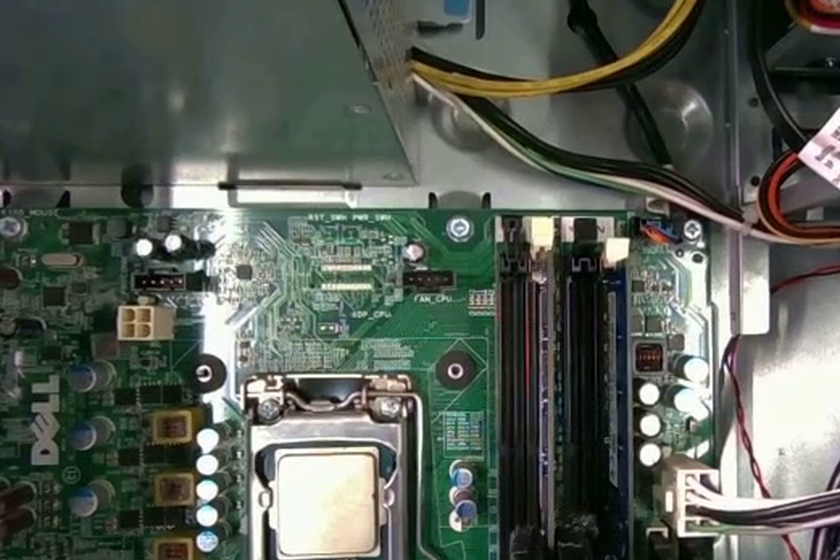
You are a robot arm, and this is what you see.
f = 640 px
The motherboard has a depth from the camera of 19 centimeters.
The estimated width of the silver square processor socket is 3 centimeters.
The depth of the silver square processor socket is 19 centimeters.
